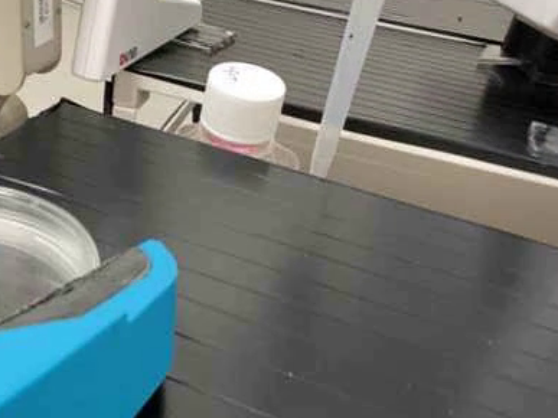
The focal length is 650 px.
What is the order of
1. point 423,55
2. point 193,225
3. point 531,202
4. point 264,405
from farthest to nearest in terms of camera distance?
point 423,55
point 531,202
point 193,225
point 264,405

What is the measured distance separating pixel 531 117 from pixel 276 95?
19.5 cm

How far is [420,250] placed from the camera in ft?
0.845

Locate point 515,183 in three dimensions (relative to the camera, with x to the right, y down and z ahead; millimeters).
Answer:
(122, -13, 354)

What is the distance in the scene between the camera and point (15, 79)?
304 mm

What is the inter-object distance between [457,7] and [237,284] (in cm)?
53.8

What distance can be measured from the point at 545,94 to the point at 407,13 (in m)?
0.191

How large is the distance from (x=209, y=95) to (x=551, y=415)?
0.620 ft

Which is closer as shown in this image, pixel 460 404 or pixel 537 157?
pixel 460 404

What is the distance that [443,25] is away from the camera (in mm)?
597

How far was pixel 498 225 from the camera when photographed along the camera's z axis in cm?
36.3

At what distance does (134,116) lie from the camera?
376mm

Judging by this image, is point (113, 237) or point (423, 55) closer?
point (113, 237)

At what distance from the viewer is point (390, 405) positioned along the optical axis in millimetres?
186

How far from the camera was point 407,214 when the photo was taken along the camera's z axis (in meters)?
0.281

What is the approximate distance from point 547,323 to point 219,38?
0.286 m

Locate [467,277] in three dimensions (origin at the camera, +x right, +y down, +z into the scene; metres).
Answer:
(0.068, 0.025, 0.247)

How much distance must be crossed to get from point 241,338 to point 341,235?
2.97 inches

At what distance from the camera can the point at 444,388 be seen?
196 millimetres

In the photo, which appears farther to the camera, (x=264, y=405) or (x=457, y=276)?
(x=457, y=276)

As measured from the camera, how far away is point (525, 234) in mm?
362

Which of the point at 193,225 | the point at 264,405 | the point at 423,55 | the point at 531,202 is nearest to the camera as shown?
the point at 264,405

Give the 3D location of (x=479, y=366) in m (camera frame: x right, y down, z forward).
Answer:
(0.060, 0.048, 0.207)
